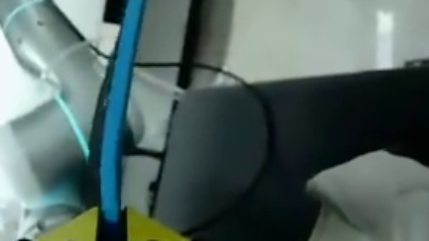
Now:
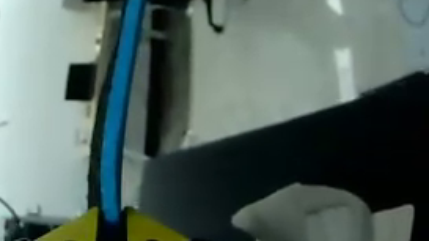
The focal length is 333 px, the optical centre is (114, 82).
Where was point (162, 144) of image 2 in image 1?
[194, 77]
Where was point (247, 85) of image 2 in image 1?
[289, 31]
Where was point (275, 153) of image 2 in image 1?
[336, 106]
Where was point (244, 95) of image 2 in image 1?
[285, 40]
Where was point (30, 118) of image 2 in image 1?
hidden
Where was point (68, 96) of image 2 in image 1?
[106, 19]
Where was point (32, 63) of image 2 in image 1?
out of view
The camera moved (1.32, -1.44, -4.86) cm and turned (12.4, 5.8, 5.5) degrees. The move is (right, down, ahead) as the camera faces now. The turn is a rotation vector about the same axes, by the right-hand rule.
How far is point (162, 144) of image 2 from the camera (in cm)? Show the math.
Match in image 1: (194, 77)
Lens distortion: small
Without the rotation = (194, 77) rotated by (-12.4, -5.8, -5.5) degrees = (163, 143)
Parallax in x = 163 - 162 = 1 px, too small to triangulate
Depth ~ 309.0 cm
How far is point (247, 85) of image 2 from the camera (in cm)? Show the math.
Match in image 1: (289, 31)
Lens distortion: too large to triangulate
Depth ~ 176.3 cm
